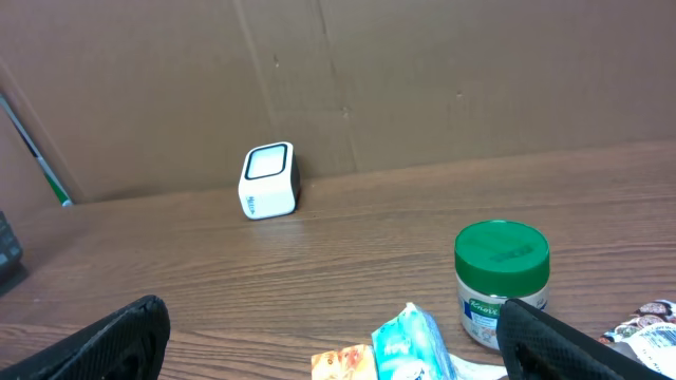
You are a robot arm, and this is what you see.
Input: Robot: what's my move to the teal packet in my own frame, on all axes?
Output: right by 5.2 centimetres, down by 13.1 centimetres and forward by 10.1 centimetres
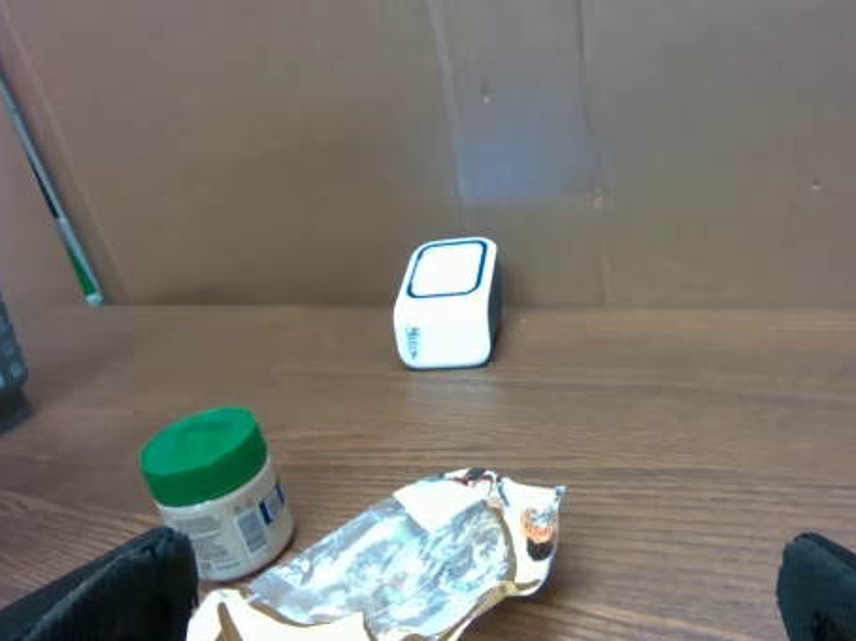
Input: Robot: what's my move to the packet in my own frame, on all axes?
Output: left by 6.5 centimetres, down by 16.6 centimetres and forward by 13.5 centimetres
